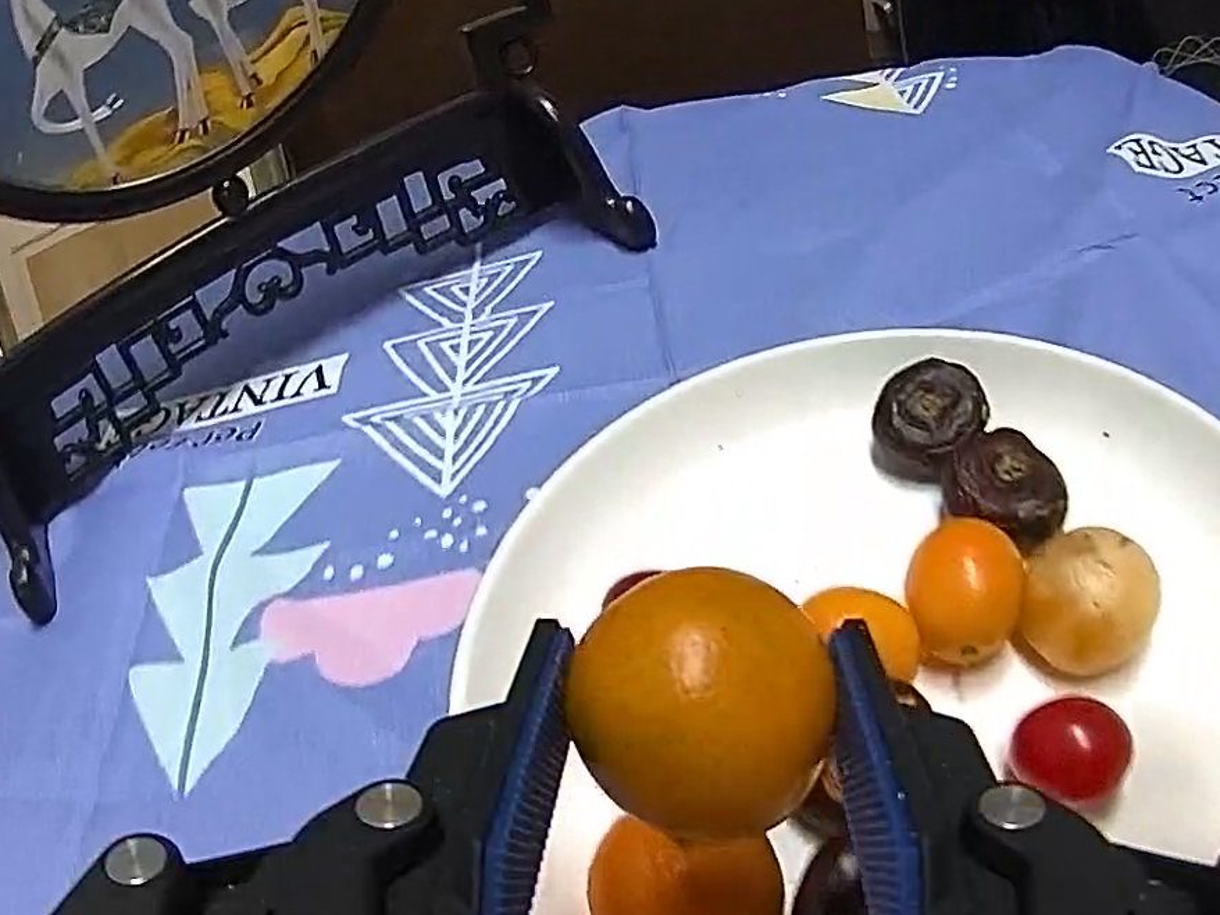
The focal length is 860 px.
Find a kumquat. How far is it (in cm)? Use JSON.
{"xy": [967, 593], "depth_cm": 21.7}
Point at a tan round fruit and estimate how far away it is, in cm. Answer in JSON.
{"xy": [1090, 604], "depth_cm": 20.7}
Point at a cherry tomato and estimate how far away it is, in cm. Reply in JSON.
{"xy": [1070, 748], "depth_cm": 18.1}
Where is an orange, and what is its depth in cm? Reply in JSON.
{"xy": [701, 704], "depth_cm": 9.8}
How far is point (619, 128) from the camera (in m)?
0.593
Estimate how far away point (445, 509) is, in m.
0.326
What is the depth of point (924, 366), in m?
0.290
